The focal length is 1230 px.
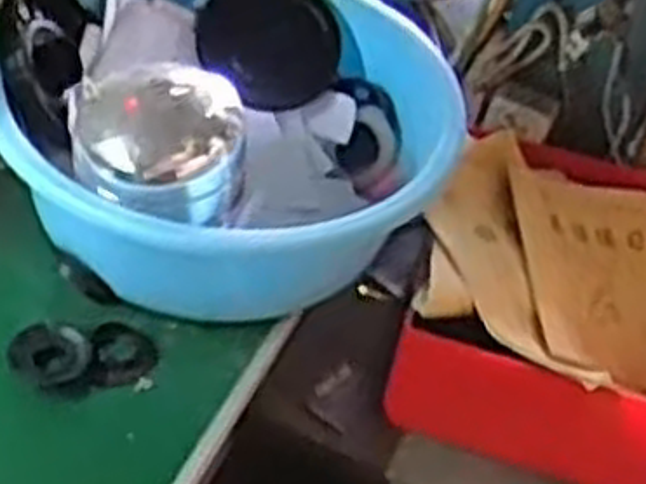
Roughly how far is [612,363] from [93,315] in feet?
1.719

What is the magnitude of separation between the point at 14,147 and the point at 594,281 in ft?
1.986

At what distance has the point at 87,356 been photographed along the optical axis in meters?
0.949

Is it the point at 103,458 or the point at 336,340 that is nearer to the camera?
the point at 103,458

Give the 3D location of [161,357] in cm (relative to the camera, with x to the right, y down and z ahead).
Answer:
(-13.1, 9.4, 99.1)

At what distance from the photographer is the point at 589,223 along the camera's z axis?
1.262 m

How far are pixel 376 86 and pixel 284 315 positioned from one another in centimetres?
22.9

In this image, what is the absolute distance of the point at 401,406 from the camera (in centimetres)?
113.1

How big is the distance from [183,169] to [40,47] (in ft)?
0.630

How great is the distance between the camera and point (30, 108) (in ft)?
3.077

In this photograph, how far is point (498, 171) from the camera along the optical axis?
118.4 cm

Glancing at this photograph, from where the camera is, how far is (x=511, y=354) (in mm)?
1081

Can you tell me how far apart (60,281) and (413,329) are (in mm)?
305

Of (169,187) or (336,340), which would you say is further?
(336,340)

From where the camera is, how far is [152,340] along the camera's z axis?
99.4cm

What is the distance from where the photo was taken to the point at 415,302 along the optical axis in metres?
1.077

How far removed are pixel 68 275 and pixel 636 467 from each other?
1.725 feet

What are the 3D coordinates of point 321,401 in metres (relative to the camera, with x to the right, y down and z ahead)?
(-0.003, 0.151, 1.179)

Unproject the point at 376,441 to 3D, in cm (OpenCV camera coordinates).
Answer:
(4.8, 18.3, 115.0)

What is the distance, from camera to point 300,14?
1.122 m
